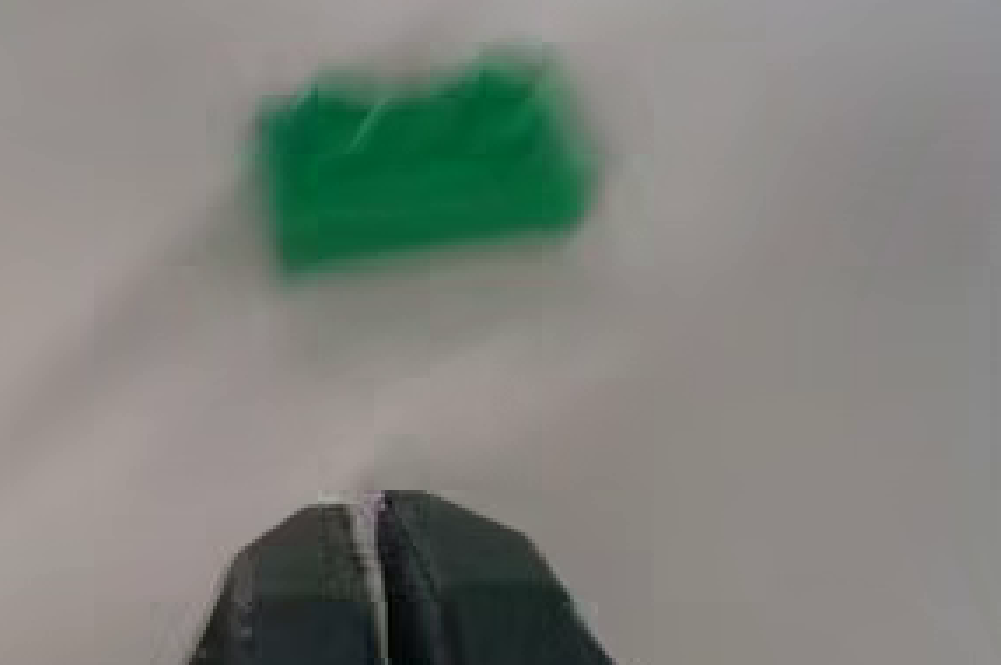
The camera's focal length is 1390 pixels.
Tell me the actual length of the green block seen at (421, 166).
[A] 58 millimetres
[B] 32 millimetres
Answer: B
